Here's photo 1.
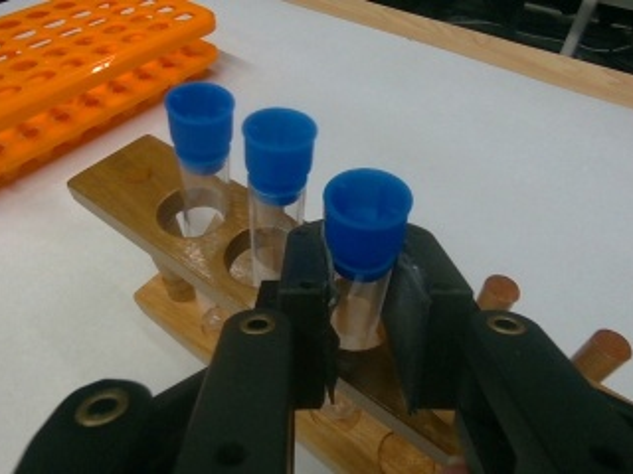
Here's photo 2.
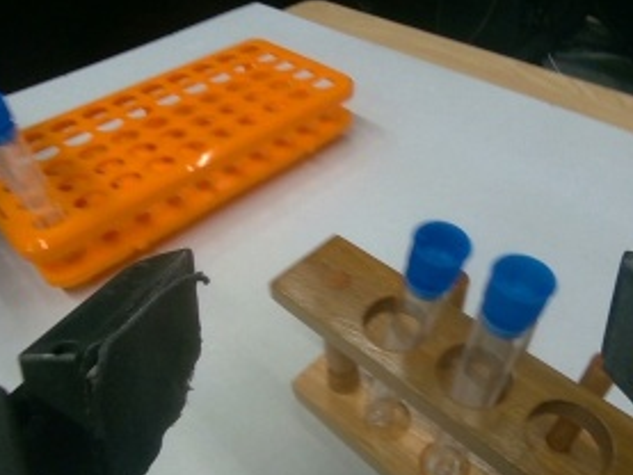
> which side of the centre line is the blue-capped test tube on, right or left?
Right
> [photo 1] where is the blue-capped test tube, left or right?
Left
